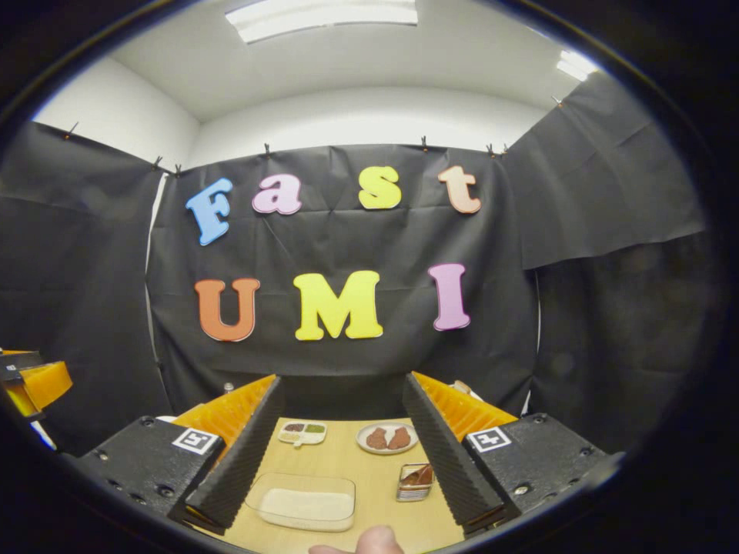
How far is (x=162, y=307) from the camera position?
82.8 centimetres

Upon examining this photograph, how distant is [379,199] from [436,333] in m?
0.717

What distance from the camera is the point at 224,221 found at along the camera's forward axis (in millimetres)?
988

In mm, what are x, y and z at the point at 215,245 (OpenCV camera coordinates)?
(-698, -172, 974)

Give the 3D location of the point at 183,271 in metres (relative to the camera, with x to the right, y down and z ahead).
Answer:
(-0.848, -0.031, 0.908)

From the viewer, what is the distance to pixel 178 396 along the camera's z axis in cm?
79.6

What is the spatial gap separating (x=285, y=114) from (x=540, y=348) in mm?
2379

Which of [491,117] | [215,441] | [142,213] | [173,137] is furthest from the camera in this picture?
[491,117]

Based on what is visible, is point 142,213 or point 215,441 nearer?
point 215,441

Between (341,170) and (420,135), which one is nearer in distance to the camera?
(341,170)

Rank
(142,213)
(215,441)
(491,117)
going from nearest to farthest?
(215,441), (142,213), (491,117)

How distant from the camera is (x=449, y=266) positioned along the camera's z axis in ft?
3.436

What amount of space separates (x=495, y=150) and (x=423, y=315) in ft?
4.433

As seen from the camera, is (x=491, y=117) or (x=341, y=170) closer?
(x=341, y=170)

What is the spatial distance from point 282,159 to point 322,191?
1.048ft

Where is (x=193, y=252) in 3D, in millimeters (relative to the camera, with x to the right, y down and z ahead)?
(-813, -135, 942)

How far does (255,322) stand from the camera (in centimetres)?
94.5

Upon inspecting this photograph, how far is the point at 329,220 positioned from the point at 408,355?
2.402 feet

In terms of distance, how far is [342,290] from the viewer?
101.7 centimetres

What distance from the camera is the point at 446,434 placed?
0.081 metres

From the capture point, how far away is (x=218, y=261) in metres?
0.966

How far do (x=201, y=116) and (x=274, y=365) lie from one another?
2449 mm

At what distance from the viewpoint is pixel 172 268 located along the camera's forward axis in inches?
34.70
